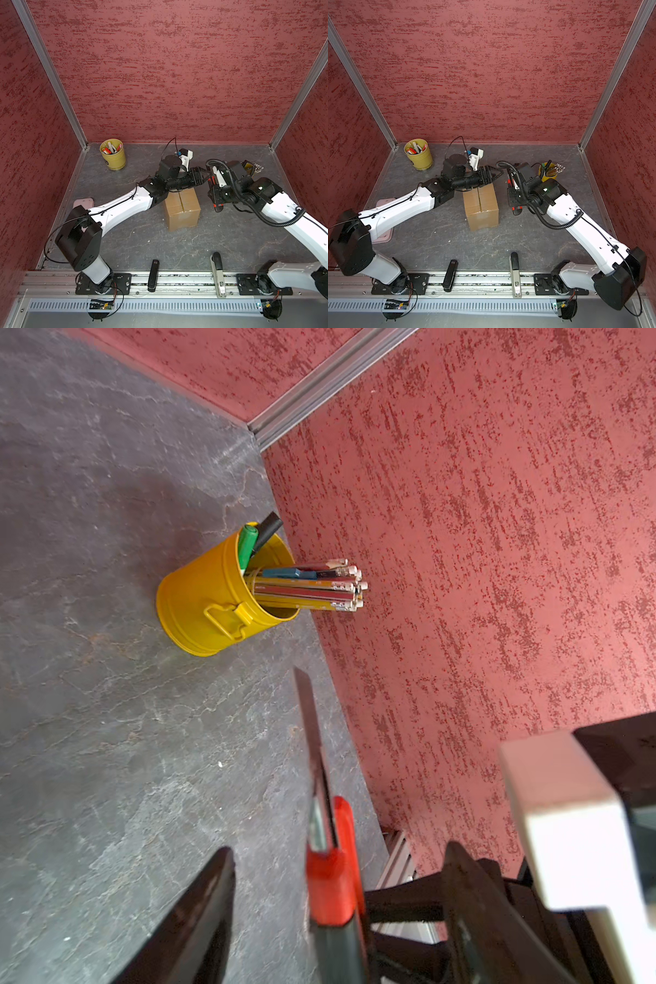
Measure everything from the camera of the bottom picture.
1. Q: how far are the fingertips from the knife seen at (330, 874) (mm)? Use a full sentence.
The knife seen at (330, 874) sits 8 mm from the gripper's fingertips.
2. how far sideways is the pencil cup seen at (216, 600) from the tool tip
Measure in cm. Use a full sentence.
The left/right gap between the gripper fingers and the pencil cup seen at (216, 600) measures 10.6 cm left.
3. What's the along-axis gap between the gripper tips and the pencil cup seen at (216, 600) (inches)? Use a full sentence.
Ignoring sideways offset, the pencil cup seen at (216, 600) is ahead of the fingertips along the gripper's axis by 10.1 in.
